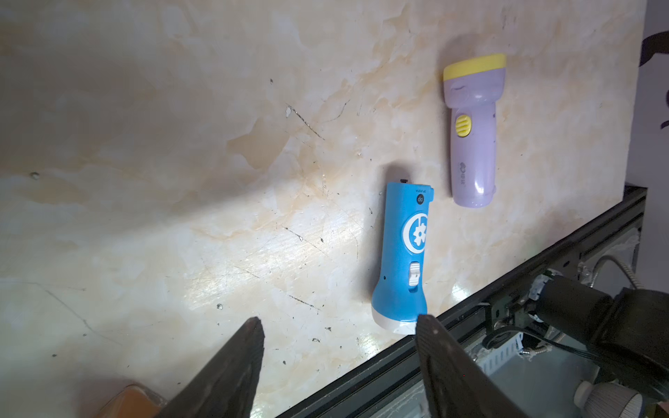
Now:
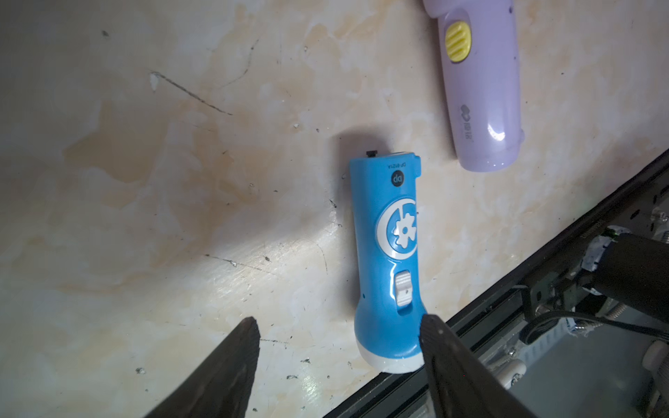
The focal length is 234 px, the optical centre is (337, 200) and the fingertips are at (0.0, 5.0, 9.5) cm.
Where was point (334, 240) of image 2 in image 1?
[366, 236]
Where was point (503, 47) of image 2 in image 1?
[488, 135]
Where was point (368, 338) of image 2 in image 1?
[384, 306]
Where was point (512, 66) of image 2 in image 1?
[492, 146]
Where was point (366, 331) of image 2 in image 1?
[382, 302]
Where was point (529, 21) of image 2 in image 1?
[503, 119]
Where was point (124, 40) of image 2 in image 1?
[280, 86]
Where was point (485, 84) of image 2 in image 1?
[476, 153]
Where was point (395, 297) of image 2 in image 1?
[408, 278]
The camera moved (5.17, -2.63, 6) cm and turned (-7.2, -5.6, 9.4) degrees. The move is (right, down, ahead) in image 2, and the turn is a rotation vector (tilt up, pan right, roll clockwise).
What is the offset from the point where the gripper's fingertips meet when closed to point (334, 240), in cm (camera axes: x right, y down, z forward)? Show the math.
Match in image 1: (366, 236)
Lens distortion: small
Without the rotation = (366, 236) rotated by (7.2, 5.6, -9.4) degrees = (392, 200)
Shift in x = 392 − 334 = 58 px
Pixels from centre = 392 − 337 = 55 px
Depth = (focal length × move right − pixels from centre × move ahead) / shift = (234 × 5.17 − 55 × 6) / 58 = (1209.78 − 330) / 58 = 879.78 / 58 = 15.2 cm
Right of the camera ≈ -0.2 cm
Down from the camera ≈ 2.4 cm
From the fingertips = (right, down, depth) − fingertips = (-0.2, 2.4, 15.2) − (0.0, 5.0, 9.5) = (-0.2, -2.6, 5.7) cm
Between the fingers? no
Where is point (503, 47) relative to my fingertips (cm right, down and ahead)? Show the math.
Match in image 1: (488, 135)
Lens distortion: small, but non-square pixels can throw off triangulation
Depth ≈ 11.8 cm
Right of the camera ≈ 8.4 cm
Down from the camera ≈ -7.2 cm
From the fingertips = (right, down, depth) − fingertips = (8.4, -7.2, 11.8) − (0.0, 5.0, 9.5) = (8.4, -12.2, 2.3) cm
Between the fingers? no
